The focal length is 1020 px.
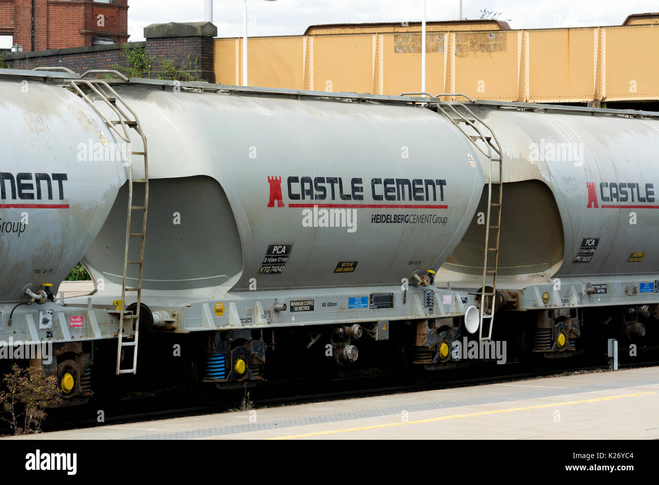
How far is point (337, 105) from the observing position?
1411 centimetres

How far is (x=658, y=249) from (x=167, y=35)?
59.0ft

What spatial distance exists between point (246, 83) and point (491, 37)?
7115 millimetres

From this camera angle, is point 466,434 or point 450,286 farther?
point 450,286

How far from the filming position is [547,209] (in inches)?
624

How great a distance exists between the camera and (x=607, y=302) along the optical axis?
56.0 ft

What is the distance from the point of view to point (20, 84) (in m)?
10.9

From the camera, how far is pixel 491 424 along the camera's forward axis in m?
9.93

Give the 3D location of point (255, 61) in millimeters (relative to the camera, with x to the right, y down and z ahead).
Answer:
(-2219, -5416, 30453)

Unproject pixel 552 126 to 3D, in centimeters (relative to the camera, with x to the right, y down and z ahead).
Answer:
(362, -188, 1650)

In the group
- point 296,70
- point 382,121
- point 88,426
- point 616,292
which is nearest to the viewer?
point 88,426

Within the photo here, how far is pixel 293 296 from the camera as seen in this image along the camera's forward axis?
12.9 meters

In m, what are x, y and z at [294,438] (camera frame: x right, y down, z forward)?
(-0.31, 1.70, 8.86)

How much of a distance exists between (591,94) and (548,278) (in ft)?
44.2

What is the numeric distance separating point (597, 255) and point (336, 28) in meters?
16.1

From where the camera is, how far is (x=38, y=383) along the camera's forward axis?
10.3 meters

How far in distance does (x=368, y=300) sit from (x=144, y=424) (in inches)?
164

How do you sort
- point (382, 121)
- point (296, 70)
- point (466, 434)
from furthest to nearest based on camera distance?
1. point (296, 70)
2. point (382, 121)
3. point (466, 434)

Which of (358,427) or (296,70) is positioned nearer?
(358,427)

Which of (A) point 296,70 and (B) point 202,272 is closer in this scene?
(B) point 202,272

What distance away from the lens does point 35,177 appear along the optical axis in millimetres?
10234

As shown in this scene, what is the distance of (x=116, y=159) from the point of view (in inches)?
434

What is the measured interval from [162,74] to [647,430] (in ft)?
76.4
